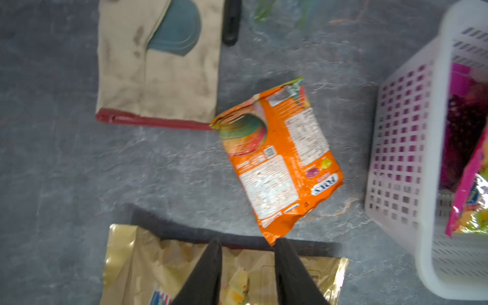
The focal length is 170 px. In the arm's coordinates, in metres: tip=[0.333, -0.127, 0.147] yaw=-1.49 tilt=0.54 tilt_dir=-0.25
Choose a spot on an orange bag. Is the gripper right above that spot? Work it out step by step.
Orange bag: at (288, 172)
Spot straight below the gripper: (226, 195)
Offset right in the image: about 0.075 m
Offset up in the image: about 0.030 m
Image right, in the arm's axes = (cos(yaw), sin(yaw)) = (cos(-1.49), sin(-1.49)) = (0.081, -0.997)
Image up, in the arm's axes = (-sin(yaw), cos(yaw)) = (0.997, 0.081)
Move = offset right * image right + offset up * image up = 0.075 * (0.081, -0.997) + 0.030 * (0.997, 0.081) = (0.036, -0.072) m
New position = tip + move = (0.333, -0.127) + (0.036, -0.072) = (0.369, -0.199) m
Length of the move = sqrt(0.036^2 + (-0.072)^2) = 0.080 m
Lined up (within 0.02 m)? 0.080 >= 0.02, so no
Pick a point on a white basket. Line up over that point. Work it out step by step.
White basket: at (402, 193)
Spot straight below the gripper: (226, 195)
Offset right in the image: about 0.185 m
Offset up in the image: about 0.010 m
Image right, in the arm's axes = (cos(yaw), sin(yaw)) = (cos(-1.49), sin(-1.49)) = (0.081, -0.997)
Image up, in the arm's axes = (-sin(yaw), cos(yaw)) = (0.997, 0.081)
Move = offset right * image right + offset up * image up = 0.185 * (0.081, -0.997) + 0.010 * (0.997, 0.081) = (0.025, -0.184) m
New position = tip + move = (0.333, -0.127) + (0.025, -0.184) = (0.358, -0.311) m
Length of the move = sqrt(0.025^2 + (-0.184)^2) = 0.186 m
Lined up before the move (within 0.02 m)? 0.186 >= 0.02, so no
